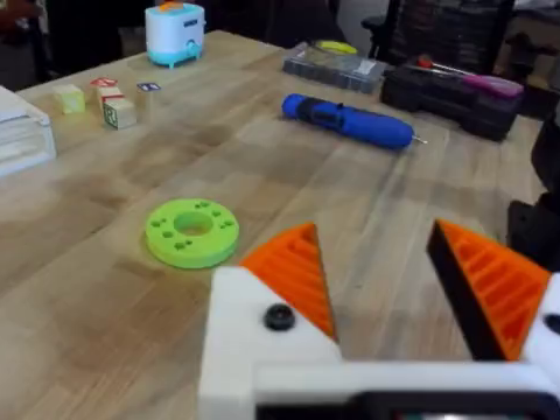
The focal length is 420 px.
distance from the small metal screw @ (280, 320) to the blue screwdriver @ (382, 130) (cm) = 55.7
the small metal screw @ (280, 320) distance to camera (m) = 0.109
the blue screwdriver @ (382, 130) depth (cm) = 62.1
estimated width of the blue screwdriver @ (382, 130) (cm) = 4.1
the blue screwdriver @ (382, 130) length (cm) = 23.5
